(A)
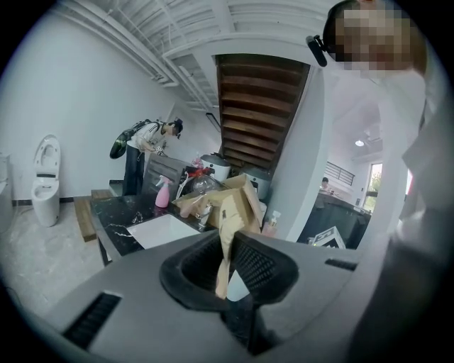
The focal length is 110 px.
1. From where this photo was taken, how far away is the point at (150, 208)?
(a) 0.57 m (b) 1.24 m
(a) 0.57 m
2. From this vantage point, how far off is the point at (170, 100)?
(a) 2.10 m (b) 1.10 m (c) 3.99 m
(a) 2.10 m
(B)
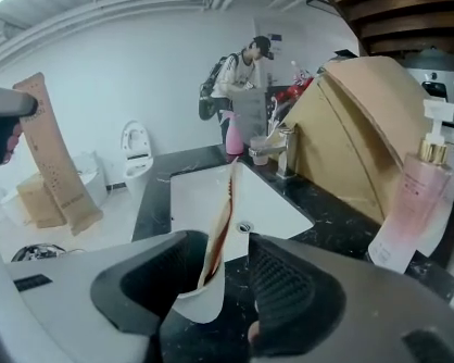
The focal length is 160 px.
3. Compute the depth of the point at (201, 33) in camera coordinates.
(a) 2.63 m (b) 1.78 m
(b) 1.78 m
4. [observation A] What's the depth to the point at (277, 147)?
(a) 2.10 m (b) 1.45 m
(a) 2.10 m
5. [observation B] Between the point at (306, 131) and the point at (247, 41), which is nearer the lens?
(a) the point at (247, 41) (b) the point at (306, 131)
(b) the point at (306, 131)
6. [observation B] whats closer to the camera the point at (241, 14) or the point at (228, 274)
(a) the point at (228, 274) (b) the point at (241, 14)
(a) the point at (228, 274)
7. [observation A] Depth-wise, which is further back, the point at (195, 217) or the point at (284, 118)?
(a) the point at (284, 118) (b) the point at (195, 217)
(a) the point at (284, 118)
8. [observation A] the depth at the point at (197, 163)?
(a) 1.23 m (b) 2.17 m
(a) 1.23 m
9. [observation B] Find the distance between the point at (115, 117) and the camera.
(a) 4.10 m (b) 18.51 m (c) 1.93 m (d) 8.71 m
(c) 1.93 m
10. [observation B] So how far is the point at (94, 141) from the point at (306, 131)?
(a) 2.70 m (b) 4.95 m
(a) 2.70 m
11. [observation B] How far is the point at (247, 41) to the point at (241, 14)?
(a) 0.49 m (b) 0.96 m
(a) 0.49 m
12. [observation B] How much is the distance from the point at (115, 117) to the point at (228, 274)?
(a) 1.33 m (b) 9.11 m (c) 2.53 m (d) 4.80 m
(c) 2.53 m
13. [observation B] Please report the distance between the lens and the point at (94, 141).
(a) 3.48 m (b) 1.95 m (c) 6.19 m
(b) 1.95 m
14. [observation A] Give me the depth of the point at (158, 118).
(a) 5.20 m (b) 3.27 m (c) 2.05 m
(c) 2.05 m
